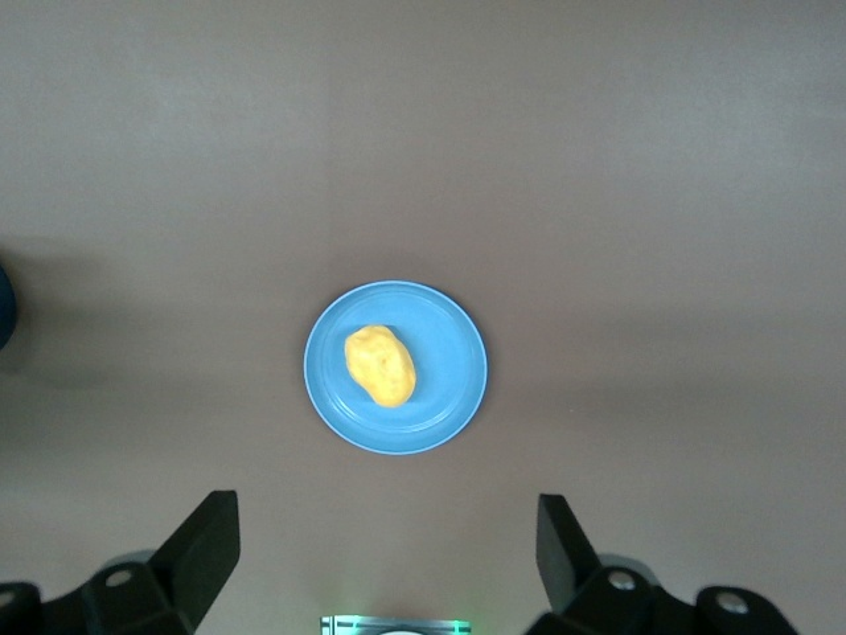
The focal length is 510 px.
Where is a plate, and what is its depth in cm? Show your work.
Position in the image: (439, 334)
Edges: (304, 367), (487, 367)
Span in the image = 487 - 304 = 183 px
True span ≈ 19.9 cm
Distance = focal length * true span / span in the image = 510 * 19.9 / 183 = 55.5 cm
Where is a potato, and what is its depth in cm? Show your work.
Position in the image: (380, 364)
Edges: (352, 334), (410, 395)
Span in the image = sqrt((410 - 352)^2 + (395 - 334)^2) = 84 px
True span ≈ 8.7 cm
Distance = focal length * true span / span in the image = 510 * 8.7 / 84 = 52.8 cm
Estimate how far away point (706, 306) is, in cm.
55.2
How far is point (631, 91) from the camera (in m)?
0.503
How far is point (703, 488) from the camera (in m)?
0.602
